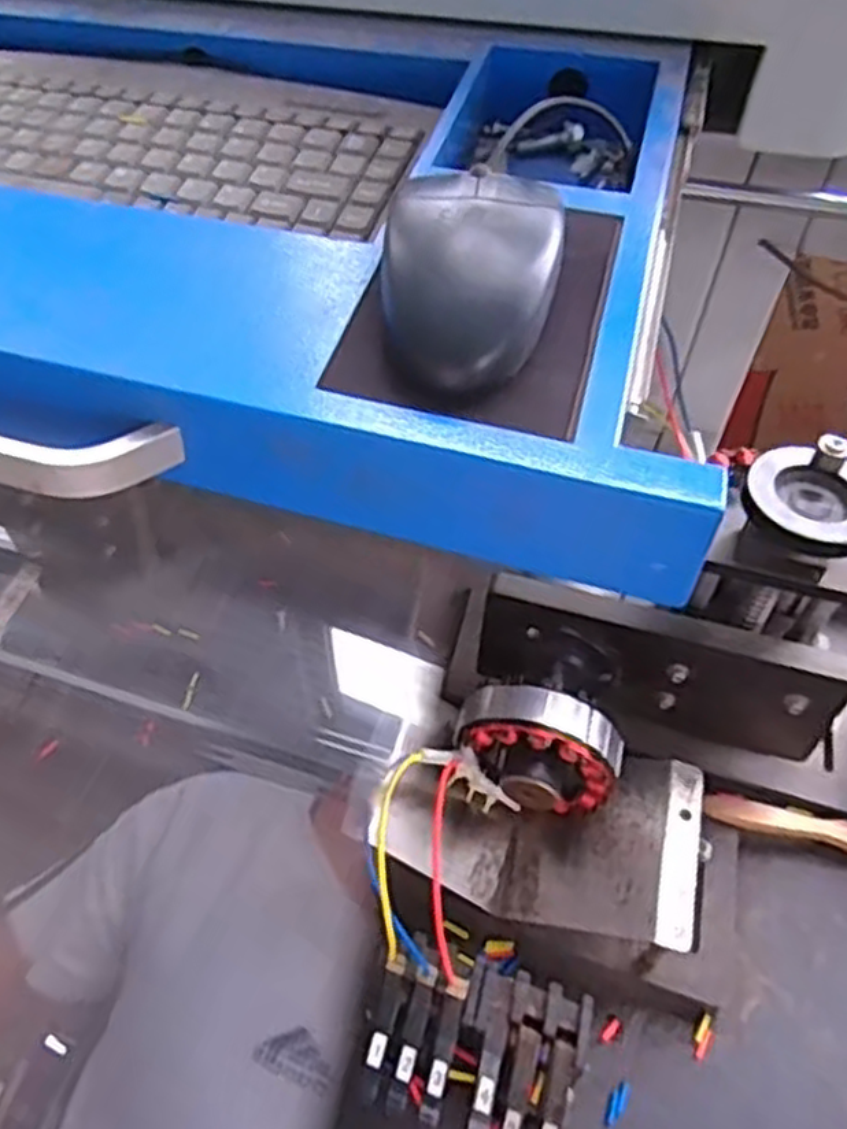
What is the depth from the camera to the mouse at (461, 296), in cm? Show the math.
Edges: (475, 167), (475, 396)
Actual size parallel to the image plane ≈ 7.6 cm
Apparent size = 396 − 167 = 229 px
Focal length ≈ 910 px
Distance = focal length × actual size / apparent size = 910 × 7.6 / 229 = 30.2 cm
